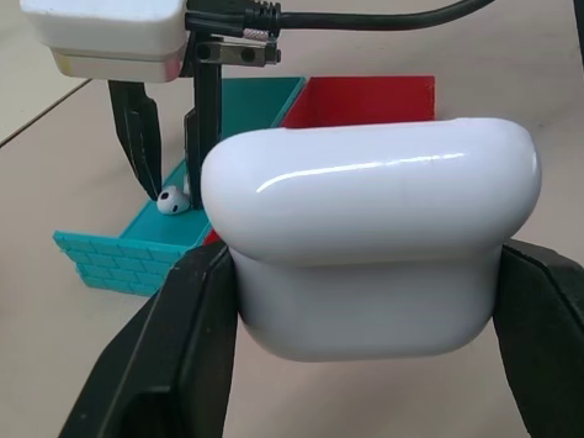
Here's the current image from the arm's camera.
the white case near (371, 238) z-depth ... 0.072 m
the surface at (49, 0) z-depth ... 0.140 m
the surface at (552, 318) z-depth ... 0.070 m
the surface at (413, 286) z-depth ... 0.084 m
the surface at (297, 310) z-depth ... 0.087 m
